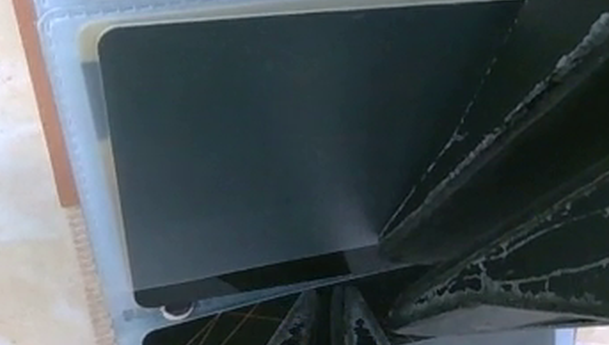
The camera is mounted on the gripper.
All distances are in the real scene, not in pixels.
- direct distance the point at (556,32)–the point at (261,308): 2.9 inches
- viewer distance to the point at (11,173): 5.2 inches
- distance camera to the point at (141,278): 5.1 inches
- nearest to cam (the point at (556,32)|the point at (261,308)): the point at (556,32)
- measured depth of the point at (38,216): 5.3 inches
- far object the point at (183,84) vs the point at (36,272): the point at (36,272)
